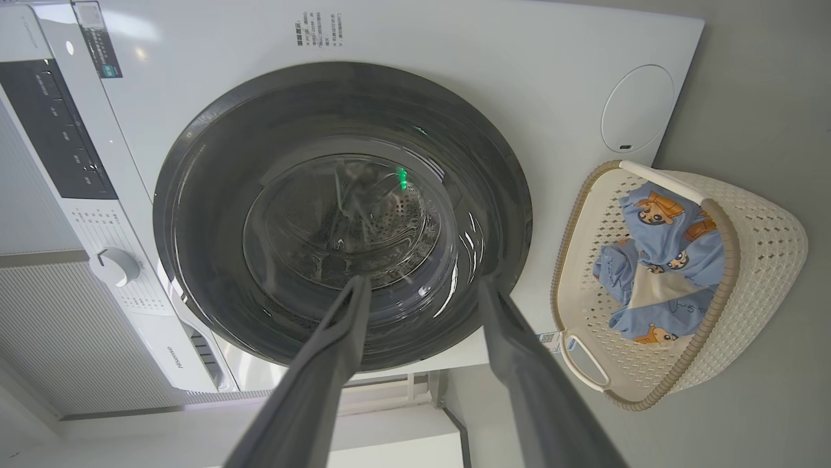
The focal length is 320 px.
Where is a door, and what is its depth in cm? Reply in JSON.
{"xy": [195, 214], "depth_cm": 36.2}
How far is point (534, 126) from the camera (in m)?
0.398
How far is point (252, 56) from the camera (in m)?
0.315
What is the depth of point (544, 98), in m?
0.382
